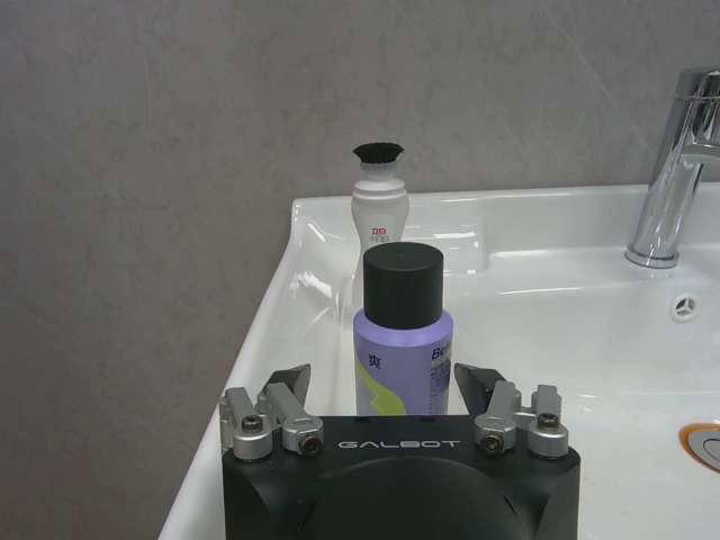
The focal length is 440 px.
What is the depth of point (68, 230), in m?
0.54
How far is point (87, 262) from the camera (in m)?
0.55
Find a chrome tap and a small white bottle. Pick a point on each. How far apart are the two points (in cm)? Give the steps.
Chrome tap: pixel (674, 169), depth ≈ 42.9 cm
Small white bottle: pixel (379, 207), depth ≈ 31.4 cm
Offset across the image ≈ 29.8 cm
Depth offset = 42.9 - 31.4 = 11.5 cm
Distance = sqrt(offset across the image^2 + depth offset^2) = sqrt(29.8^2 + 11.5^2) = 31.9 cm
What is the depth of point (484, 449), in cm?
13.1
